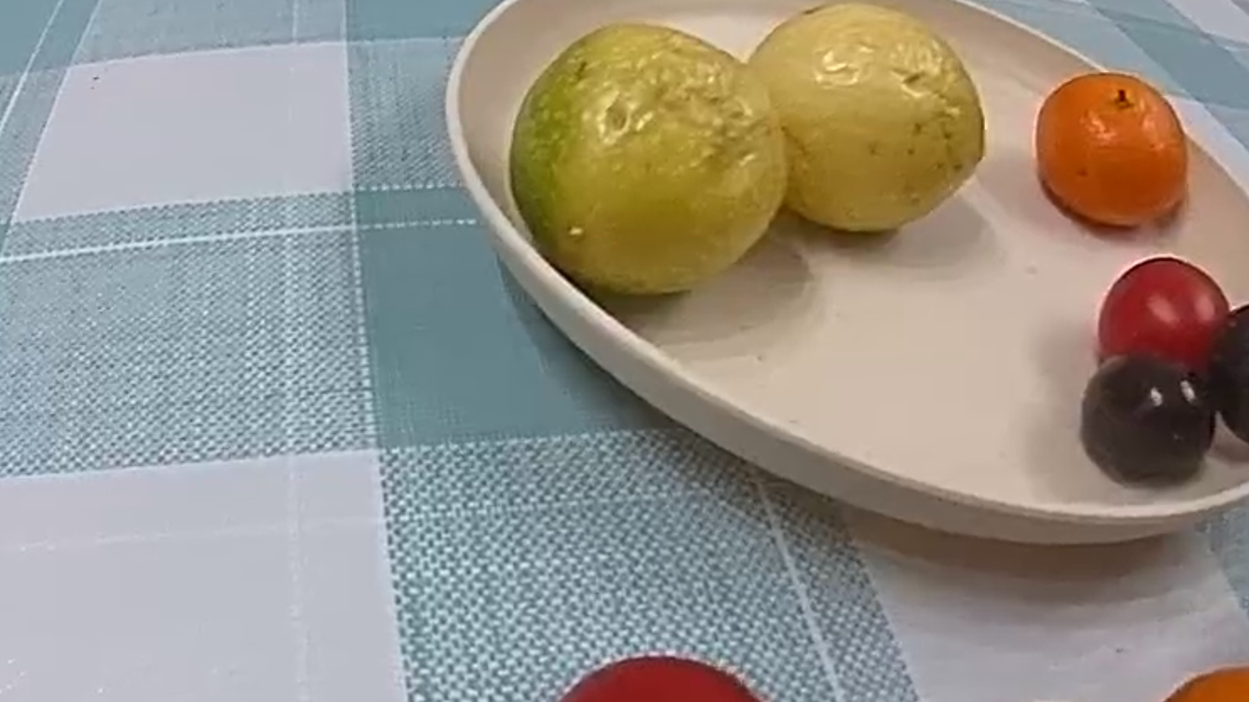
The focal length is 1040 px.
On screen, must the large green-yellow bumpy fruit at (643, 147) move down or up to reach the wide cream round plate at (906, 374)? down
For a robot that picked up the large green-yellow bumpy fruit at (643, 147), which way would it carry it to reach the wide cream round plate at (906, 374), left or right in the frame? right
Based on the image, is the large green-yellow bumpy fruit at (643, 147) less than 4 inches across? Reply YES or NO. YES
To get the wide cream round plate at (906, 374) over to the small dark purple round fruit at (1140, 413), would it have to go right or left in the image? right
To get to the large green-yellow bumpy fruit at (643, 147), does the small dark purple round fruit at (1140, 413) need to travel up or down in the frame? up
